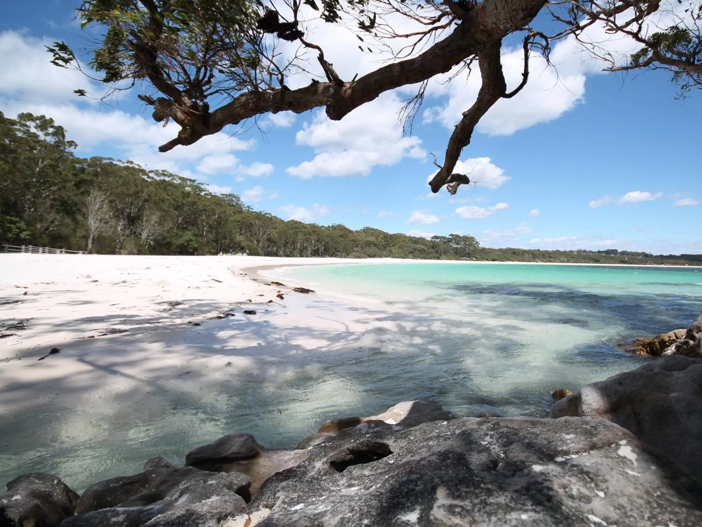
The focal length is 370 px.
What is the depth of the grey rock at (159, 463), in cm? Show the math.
Endpoints: (142, 469), (174, 466)
Actual size ≈ 18.8 cm
Size in pixels = √((174 - 142)² + (469 - 466)²) = 32 px
Distance = focal length · actual size / size in pixels = 370 · 18.8 / 32 = 217.4 cm
